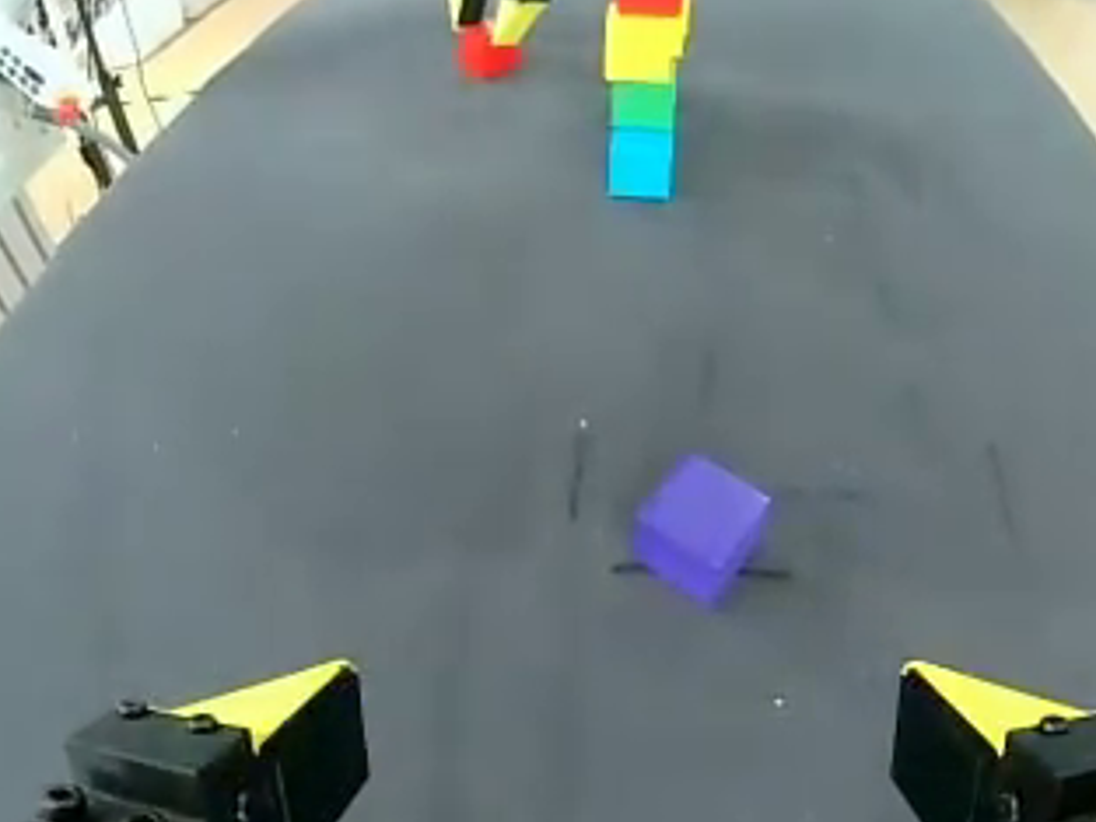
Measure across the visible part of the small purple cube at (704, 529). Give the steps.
Real size ≈ 3.3 cm
Endpoints: (653, 496), (747, 558)
Size in pixels = √((747 - 653)² + (558 - 496)²) = 113 px
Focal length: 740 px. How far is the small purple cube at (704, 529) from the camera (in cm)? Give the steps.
Distance = focal length × real size / size in pixels = 740 × 3.3 / 113 = 21.6 cm
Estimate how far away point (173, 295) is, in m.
0.313
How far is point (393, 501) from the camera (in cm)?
24.8
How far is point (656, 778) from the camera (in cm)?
19.4
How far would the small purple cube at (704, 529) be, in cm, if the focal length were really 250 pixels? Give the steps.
Distance = focal length × real size / size in pixels = 250 × 3.3 / 113 = 7.3 cm
